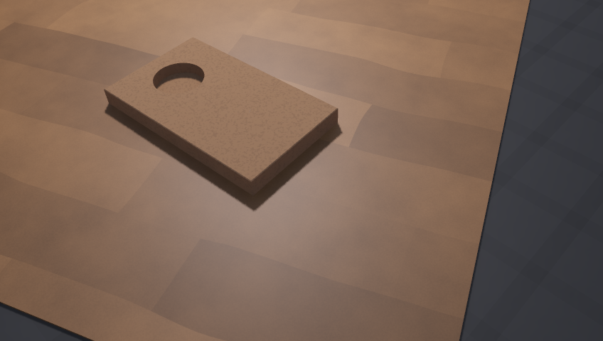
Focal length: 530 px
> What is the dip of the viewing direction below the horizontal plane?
~46 deg
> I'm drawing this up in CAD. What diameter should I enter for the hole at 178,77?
~4 centimetres
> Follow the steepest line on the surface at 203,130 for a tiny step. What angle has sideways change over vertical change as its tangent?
~90 deg
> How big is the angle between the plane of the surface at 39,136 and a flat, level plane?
~0 deg
